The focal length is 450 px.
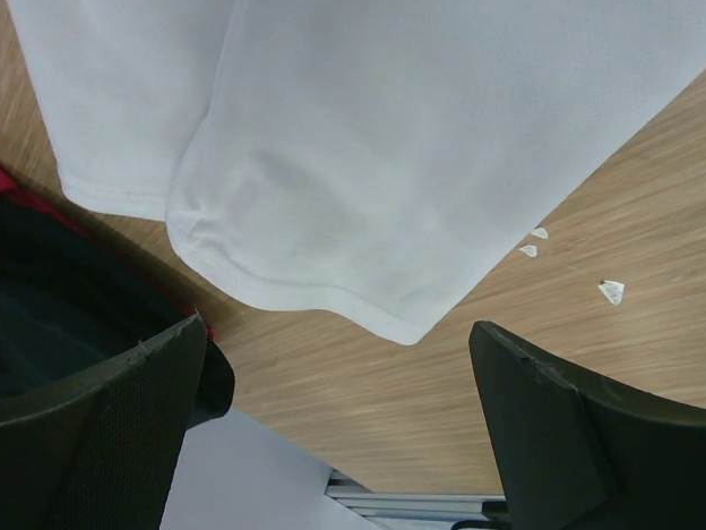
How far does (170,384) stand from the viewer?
0.115m

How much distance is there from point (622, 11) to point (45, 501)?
16.5 centimetres

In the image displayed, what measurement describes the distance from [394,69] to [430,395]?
0.220m

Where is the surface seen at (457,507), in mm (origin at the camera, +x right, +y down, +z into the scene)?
(107, 248, 447)

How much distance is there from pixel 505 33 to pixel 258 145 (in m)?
0.101

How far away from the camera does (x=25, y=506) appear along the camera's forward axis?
0.064 meters

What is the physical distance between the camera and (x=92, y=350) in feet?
0.769

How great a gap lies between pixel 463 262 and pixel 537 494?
114mm

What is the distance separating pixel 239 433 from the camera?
50.0cm

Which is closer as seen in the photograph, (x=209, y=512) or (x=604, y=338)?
(x=604, y=338)

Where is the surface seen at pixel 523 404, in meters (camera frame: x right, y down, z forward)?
(0.041, 0.034, 0.106)

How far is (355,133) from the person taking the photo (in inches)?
6.53

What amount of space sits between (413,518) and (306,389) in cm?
28.6

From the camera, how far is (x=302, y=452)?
1.804 ft

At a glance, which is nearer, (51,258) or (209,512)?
(51,258)

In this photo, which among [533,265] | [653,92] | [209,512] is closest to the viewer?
[653,92]

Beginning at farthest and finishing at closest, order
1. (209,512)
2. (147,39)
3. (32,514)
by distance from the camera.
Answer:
(209,512)
(147,39)
(32,514)

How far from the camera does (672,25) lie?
0.116m

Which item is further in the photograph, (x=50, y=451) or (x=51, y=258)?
(x=51, y=258)

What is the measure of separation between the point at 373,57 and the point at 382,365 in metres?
0.194

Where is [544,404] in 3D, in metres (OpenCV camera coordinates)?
(0.041, 0.030, 0.095)

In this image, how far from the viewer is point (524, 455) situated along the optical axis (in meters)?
0.105

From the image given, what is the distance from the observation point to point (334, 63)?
0.488ft
